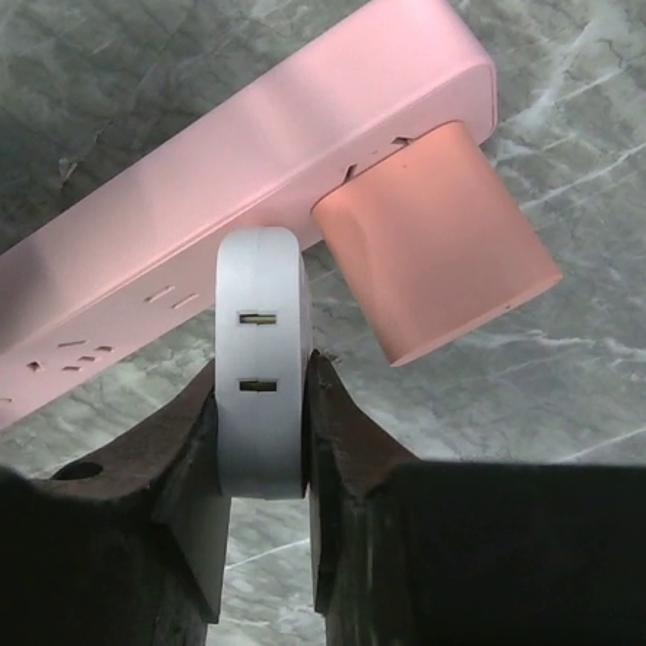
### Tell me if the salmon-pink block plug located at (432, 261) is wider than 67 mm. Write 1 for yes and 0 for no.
0

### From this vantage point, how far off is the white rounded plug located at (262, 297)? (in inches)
4.5 in

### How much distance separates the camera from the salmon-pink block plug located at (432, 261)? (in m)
0.122 m

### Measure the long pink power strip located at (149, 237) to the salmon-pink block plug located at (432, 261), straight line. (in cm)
6.4 cm

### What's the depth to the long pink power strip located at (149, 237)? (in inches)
5.2 in

